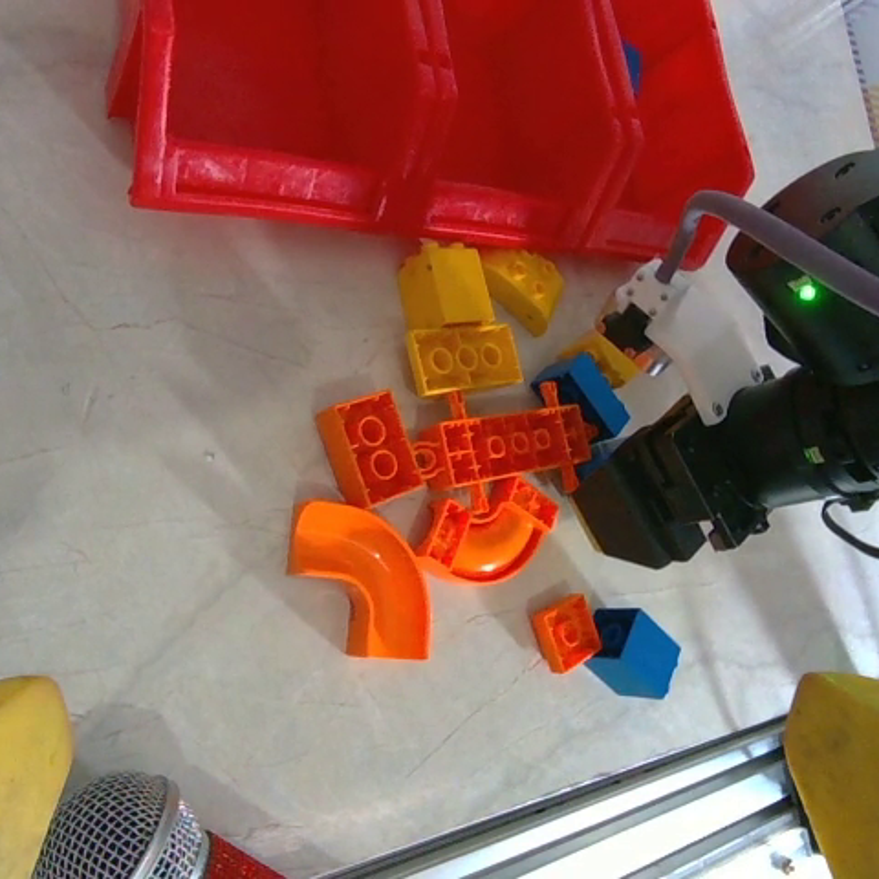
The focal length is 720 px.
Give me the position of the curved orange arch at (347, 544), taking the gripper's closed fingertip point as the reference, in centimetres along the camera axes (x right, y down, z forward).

(-3.2, 1.0, 22.1)

